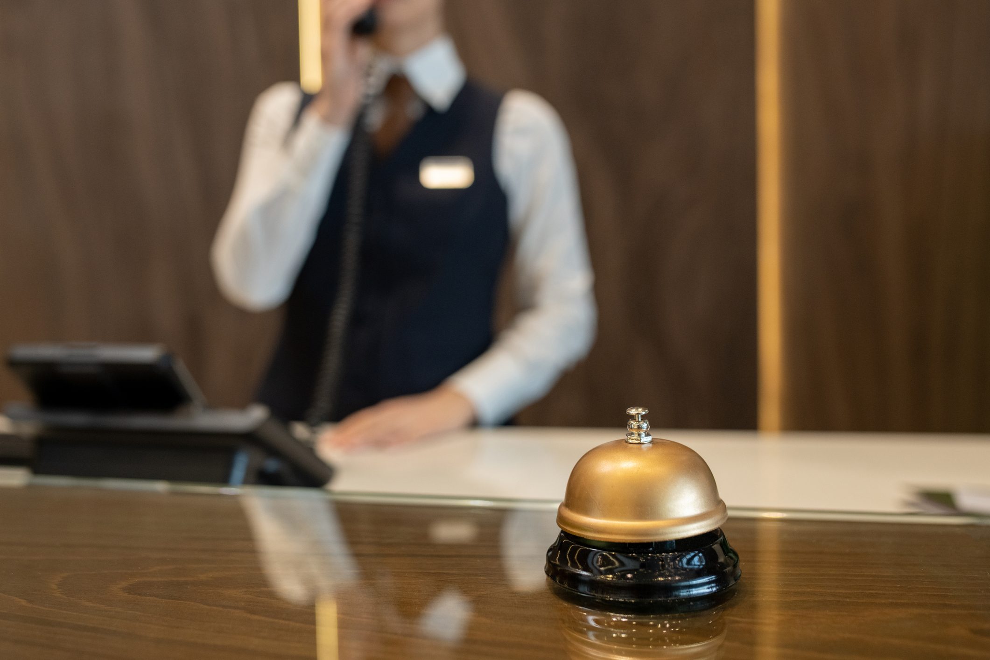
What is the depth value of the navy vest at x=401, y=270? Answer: 1.46 m
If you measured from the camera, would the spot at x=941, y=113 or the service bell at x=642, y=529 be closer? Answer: the service bell at x=642, y=529
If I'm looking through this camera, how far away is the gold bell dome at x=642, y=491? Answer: 0.62 m
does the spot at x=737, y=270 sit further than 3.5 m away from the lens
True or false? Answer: false
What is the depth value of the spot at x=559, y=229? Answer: 1.49 m
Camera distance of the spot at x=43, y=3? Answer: 2.01 m
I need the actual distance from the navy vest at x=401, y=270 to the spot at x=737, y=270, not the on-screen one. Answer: 0.61 m
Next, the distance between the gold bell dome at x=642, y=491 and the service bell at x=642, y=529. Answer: 0.02 m
